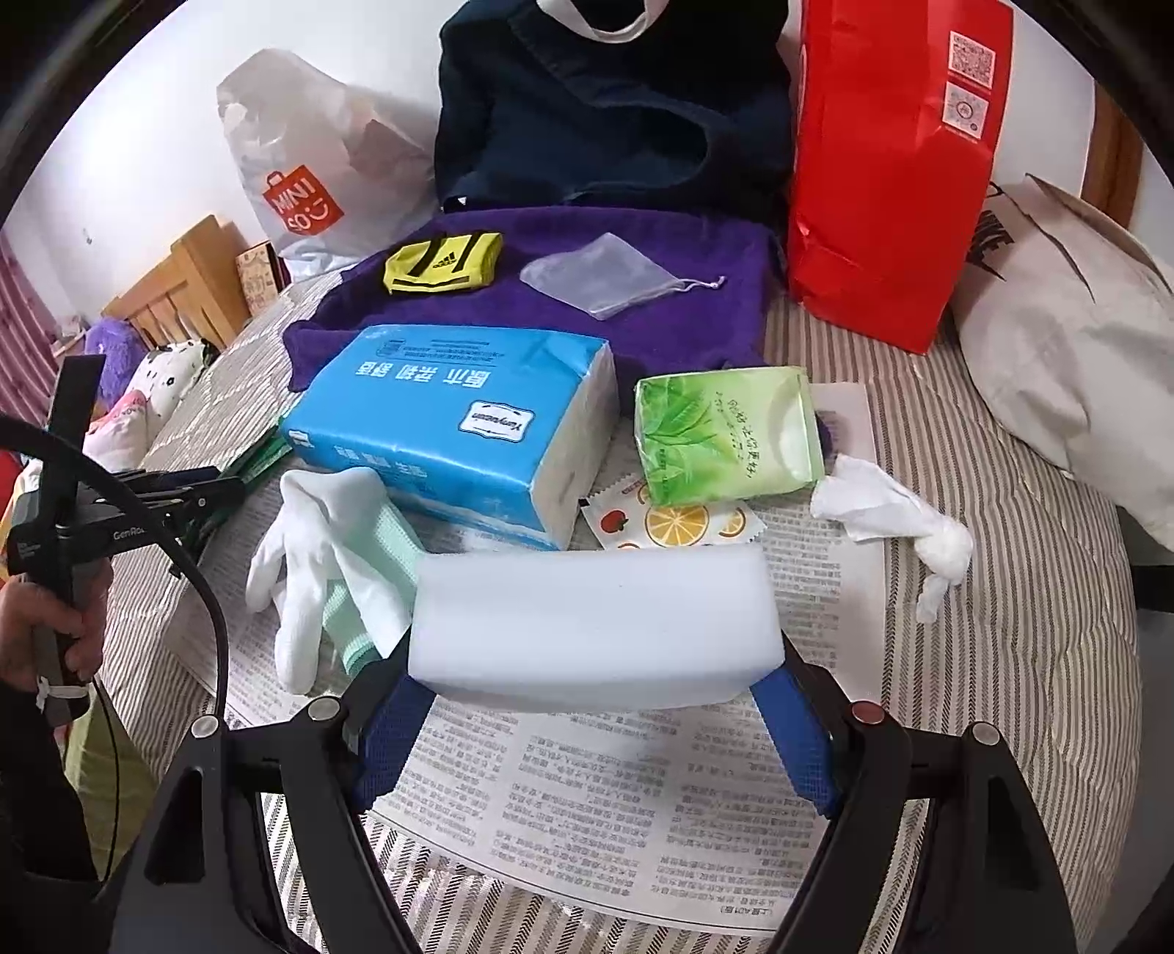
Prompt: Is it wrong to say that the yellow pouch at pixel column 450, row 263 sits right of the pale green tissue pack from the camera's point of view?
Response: Yes

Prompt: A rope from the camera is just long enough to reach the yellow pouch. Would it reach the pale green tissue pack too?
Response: Yes

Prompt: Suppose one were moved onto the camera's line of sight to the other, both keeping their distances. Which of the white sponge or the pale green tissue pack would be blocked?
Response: The pale green tissue pack

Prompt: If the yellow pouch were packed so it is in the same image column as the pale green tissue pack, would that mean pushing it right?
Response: Yes

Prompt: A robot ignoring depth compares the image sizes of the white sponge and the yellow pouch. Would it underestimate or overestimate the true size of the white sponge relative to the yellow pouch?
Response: Overestimate

